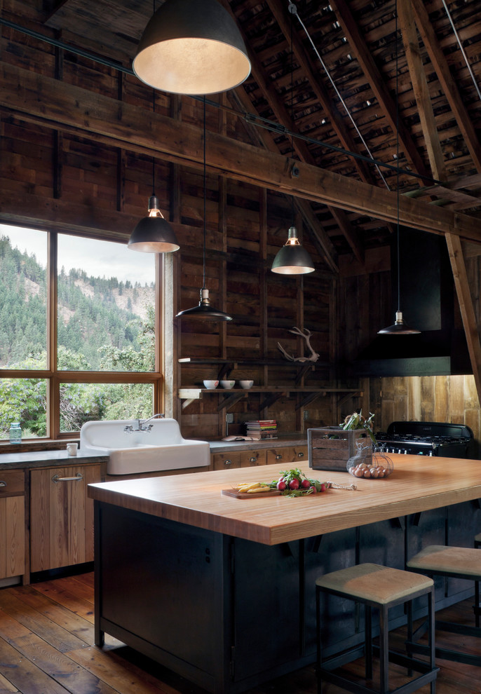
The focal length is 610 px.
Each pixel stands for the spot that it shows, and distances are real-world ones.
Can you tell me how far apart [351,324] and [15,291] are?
395 centimetres

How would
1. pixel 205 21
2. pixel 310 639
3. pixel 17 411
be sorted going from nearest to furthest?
pixel 205 21 < pixel 310 639 < pixel 17 411

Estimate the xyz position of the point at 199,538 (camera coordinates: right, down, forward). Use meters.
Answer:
(-0.17, 0.81, 2.60)

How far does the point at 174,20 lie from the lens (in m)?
1.91

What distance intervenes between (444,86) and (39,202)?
11.6 feet

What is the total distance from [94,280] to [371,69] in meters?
3.13

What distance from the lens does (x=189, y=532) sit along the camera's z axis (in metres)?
2.65

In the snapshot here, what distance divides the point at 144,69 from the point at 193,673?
2386mm

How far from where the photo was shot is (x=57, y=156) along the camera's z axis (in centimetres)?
501

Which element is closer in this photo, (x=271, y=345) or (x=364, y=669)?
(x=364, y=669)

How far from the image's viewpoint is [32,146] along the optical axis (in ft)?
16.1

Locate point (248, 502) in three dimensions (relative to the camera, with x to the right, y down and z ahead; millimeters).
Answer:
(36, 684, 2709)

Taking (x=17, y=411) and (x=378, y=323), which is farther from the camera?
(x=378, y=323)

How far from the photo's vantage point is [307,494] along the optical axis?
113 inches

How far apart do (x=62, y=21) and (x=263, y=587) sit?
4.51m

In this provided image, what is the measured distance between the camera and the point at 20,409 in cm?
488

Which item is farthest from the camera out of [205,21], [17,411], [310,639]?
[17,411]

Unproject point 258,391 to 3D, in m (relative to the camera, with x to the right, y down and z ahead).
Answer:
(0.17, 0.43, 5.94)

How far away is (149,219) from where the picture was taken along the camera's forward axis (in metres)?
4.09

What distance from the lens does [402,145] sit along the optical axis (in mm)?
5992

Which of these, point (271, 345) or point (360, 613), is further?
point (271, 345)

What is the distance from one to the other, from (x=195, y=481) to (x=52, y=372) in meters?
2.19

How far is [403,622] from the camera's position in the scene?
11.4 ft
